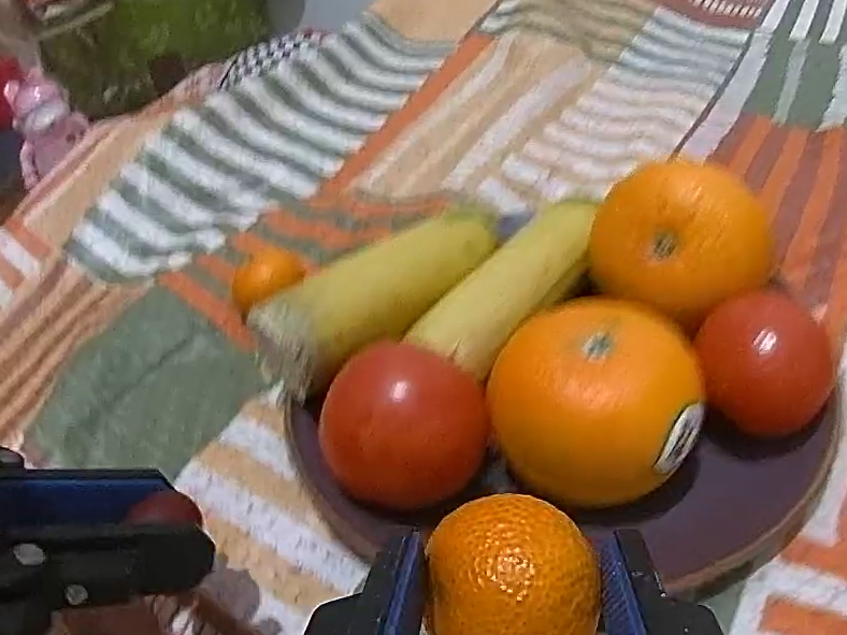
Question: how wide would u say the orange near <593, 387> is
In centimetres, please.
Answer: 6.0 cm wide.

Question: I'd like the distance from the camera to the dark round plate near <737, 499>. In centimetres, please.
Answer: 18.9 cm.

Question: What's the 3D distance the dark round plate near <737, 499> to the orange near <593, 387> in centimetres?
Answer: Around 5.8 cm, point to point.

